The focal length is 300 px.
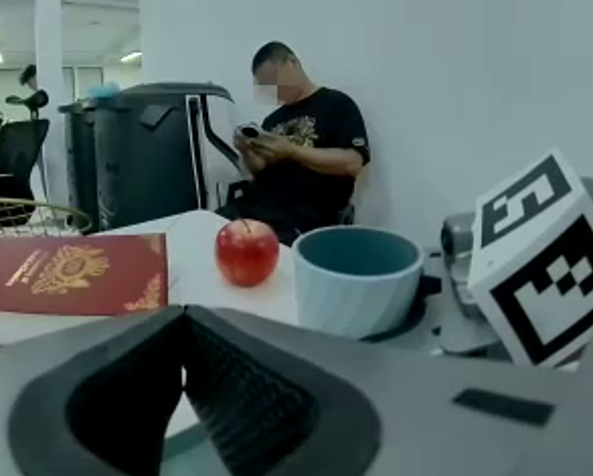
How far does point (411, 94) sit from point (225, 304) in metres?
1.07

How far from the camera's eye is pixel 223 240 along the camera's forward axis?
0.37 meters

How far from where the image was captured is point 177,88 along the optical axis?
1131 mm

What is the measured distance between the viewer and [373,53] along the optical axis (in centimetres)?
111.0

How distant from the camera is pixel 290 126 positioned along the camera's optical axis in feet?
3.80

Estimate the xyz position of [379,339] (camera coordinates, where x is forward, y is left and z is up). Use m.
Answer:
(0.190, -0.049, -0.058)

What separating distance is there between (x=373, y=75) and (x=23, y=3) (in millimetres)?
3993

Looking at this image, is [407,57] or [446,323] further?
[407,57]

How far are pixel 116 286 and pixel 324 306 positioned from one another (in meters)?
0.20

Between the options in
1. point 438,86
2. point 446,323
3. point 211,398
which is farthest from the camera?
point 438,86

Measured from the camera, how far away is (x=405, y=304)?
0.636 feet

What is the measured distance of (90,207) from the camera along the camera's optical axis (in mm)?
1658

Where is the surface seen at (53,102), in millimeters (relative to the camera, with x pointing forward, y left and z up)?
(1761, 1914, 1045)

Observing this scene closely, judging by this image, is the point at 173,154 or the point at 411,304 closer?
the point at 411,304

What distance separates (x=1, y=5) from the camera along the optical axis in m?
1.71

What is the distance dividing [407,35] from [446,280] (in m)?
1.14

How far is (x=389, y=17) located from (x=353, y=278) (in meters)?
1.23

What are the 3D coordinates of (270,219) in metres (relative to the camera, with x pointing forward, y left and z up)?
(1.026, 0.083, 0.058)

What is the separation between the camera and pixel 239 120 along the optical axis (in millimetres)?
1639

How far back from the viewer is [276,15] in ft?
4.18

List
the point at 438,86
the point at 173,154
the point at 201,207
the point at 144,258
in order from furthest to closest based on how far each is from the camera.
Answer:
the point at 201,207, the point at 173,154, the point at 438,86, the point at 144,258

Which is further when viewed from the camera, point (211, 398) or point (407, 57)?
point (407, 57)

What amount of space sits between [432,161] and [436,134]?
0.306 ft
